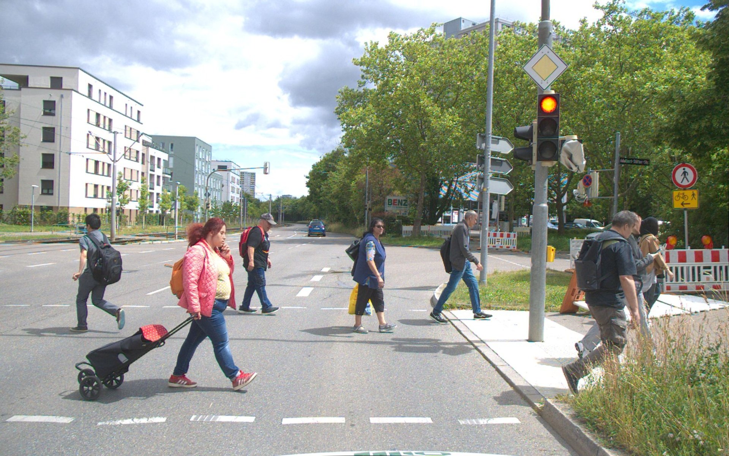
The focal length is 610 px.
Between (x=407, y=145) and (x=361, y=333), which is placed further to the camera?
(x=407, y=145)

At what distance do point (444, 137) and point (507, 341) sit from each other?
33.7 meters

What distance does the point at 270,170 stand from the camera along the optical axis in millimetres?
53133

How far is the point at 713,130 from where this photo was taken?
15562 mm

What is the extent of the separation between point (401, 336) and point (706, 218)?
13.8 m

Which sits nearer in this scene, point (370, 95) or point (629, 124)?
point (629, 124)

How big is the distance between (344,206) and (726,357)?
228 ft

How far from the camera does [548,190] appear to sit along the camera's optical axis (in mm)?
54699

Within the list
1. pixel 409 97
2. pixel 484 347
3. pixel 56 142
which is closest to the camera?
pixel 484 347

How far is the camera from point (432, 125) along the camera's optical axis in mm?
43070

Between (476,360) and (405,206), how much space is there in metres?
48.4

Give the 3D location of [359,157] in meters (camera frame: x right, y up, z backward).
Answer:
(-0.83, 4.97, -47.80)

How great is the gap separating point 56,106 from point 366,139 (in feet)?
146

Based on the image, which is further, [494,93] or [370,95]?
[370,95]

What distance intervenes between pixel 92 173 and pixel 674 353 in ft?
266

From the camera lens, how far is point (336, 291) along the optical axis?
44.5ft

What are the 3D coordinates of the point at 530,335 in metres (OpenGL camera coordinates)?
(2.17, -1.44, -8.31)

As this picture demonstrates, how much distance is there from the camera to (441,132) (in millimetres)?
39852

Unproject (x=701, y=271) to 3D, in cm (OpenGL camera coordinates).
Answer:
(993, -135, -1842)

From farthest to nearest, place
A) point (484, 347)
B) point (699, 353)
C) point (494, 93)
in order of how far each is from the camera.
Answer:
point (494, 93) > point (484, 347) > point (699, 353)

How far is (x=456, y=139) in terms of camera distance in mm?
43921

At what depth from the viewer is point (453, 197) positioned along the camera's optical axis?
53800 millimetres

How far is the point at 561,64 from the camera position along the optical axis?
7.79m
